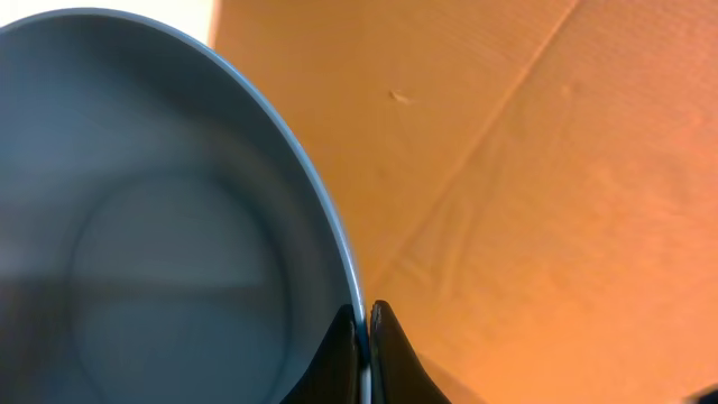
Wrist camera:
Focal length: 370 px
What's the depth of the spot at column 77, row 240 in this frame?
Approx. 16.8 cm.

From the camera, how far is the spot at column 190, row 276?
Approx. 15.9 cm.

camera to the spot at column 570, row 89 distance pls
Approx. 37.8 cm.

